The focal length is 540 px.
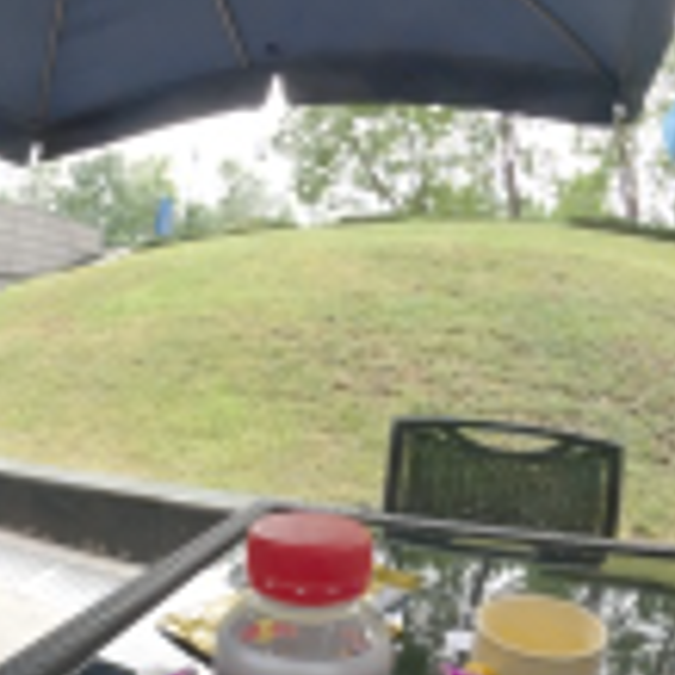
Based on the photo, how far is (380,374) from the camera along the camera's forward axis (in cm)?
363.6

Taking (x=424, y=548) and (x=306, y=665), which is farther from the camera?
(x=424, y=548)

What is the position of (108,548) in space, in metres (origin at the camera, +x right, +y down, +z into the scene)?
(-1.025, 0.900, 2.126)

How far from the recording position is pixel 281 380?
144.13 inches

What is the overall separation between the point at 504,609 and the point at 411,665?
0.105 m

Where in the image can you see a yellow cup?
[541, 640]

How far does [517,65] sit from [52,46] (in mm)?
1731

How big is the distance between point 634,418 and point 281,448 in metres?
2.263

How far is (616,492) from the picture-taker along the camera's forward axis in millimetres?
934

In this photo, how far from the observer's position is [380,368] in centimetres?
369.6

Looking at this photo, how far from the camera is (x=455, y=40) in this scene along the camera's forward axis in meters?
1.640

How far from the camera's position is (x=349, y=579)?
14.0 centimetres

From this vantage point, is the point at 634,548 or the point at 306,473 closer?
the point at 634,548

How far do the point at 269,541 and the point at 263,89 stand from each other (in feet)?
6.760

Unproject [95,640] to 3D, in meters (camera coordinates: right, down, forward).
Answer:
(-0.197, 0.236, 0.356)

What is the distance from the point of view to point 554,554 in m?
0.679

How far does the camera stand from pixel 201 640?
0.377m

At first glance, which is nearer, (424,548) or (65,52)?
(424,548)
